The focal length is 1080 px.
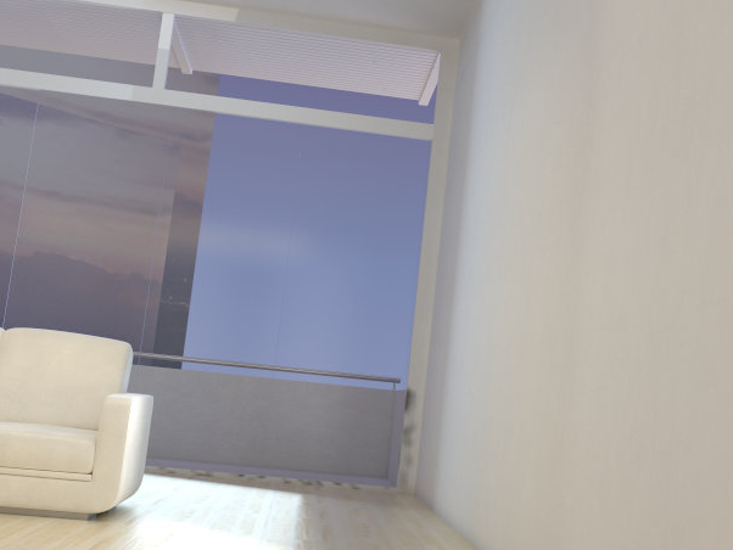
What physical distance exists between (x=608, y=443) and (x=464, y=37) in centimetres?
557

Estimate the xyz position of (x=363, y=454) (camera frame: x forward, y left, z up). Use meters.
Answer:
(8.21, 0.02, -1.36)

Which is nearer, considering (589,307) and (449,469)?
(589,307)

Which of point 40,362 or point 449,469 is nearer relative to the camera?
point 40,362

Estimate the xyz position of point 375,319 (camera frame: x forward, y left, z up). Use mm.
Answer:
(8329, -74, -341)

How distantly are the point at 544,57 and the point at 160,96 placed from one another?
428 centimetres

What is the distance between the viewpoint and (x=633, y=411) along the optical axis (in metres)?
2.96

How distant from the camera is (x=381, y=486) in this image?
819cm

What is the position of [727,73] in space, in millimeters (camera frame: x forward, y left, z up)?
(2516, -863, 482)

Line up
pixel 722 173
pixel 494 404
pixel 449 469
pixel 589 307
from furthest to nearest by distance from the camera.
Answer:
pixel 449 469 > pixel 494 404 > pixel 589 307 > pixel 722 173

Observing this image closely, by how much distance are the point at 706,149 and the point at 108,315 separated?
6.28 m

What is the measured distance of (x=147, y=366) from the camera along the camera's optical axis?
26.9ft

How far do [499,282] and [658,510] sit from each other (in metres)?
2.78

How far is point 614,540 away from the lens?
3.02 meters

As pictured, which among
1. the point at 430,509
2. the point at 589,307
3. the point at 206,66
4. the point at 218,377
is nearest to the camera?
the point at 589,307

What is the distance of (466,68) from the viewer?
784cm

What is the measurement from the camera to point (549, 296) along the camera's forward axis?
421cm

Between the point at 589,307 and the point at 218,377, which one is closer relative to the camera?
the point at 589,307

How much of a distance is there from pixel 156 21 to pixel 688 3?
21.6 ft

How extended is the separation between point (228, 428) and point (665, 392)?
580cm

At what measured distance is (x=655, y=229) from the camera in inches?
116

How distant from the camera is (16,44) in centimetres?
988

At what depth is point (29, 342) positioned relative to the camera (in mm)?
5687
